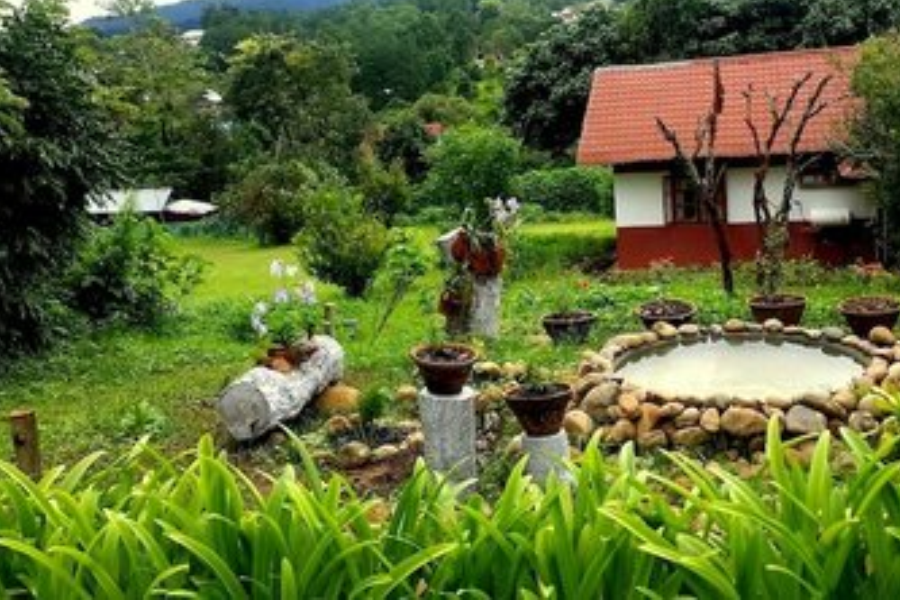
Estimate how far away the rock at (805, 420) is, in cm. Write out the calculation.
Opposite edges: (783, 420), (827, 420)
True size ≈ 28.1 cm
Size in the image = 827 − 783 = 44 px
Focal length ≈ 1060 px
Depth = focal length × true size ÷ size in the image = 1060 × 28.1 ÷ 44 = 677.0 cm
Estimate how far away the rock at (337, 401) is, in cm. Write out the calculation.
Opposite edges: (316, 400), (360, 400)
True size ≈ 34.5 cm
Size in the image = 360 − 316 = 44 px
Depth = focal length × true size ÷ size in the image = 1060 × 34.5 ÷ 44 = 831.1 cm
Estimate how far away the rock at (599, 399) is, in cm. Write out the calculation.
Opposite edges: (617, 380), (587, 414)
True size ≈ 30.4 cm
Size in the image = √((617 − 587)² + (414 − 380)²) = 45 px
Depth = focal length × true size ÷ size in the image = 1060 × 30.4 ÷ 45 = 716.1 cm
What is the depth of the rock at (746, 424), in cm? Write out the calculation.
Opposite edges: (720, 420), (767, 424)
True size ≈ 29.9 cm
Size in the image = √((767 − 720)² + (424 − 420)²) = 47 px
Depth = focal length × true size ÷ size in the image = 1060 × 29.9 ÷ 47 = 674.3 cm
